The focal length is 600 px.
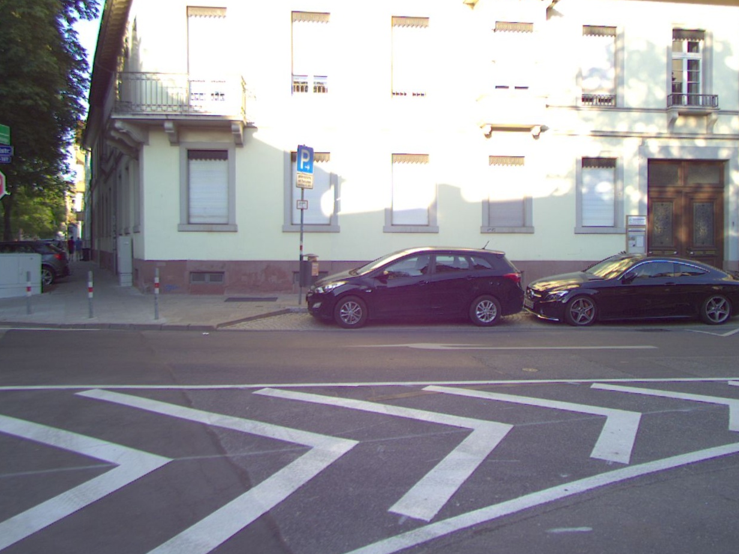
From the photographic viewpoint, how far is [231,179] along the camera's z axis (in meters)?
15.5

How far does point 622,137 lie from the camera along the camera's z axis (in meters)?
16.4

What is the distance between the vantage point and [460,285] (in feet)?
38.1

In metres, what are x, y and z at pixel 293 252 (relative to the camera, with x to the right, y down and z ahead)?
(-2.01, -0.63, 15.78)

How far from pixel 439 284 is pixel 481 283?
0.82 metres

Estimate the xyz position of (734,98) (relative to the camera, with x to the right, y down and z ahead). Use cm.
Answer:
(1044, -492, 1670)

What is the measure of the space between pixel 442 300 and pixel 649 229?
8.40 m

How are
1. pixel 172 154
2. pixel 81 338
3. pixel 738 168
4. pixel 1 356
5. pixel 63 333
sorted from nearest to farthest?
pixel 1 356 < pixel 81 338 < pixel 63 333 < pixel 172 154 < pixel 738 168

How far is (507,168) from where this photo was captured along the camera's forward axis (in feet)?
53.6

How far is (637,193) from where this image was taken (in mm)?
16592

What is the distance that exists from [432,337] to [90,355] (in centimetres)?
510

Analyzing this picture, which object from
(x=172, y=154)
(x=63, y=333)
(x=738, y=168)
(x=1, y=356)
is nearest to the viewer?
(x=1, y=356)

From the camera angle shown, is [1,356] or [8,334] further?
[8,334]

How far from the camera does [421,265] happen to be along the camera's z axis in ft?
42.4

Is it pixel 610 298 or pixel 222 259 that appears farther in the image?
pixel 222 259

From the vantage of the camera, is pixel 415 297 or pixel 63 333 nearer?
pixel 63 333

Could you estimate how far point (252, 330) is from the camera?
36.1 feet

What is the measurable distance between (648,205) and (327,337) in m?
11.2

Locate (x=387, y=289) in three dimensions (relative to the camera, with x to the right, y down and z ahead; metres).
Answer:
(0.35, 0.22, 11.44)

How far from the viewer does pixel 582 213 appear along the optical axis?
16.4 meters

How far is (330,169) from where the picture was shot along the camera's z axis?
15.9 m

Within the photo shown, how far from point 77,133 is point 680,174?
1201 inches

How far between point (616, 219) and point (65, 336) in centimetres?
1406
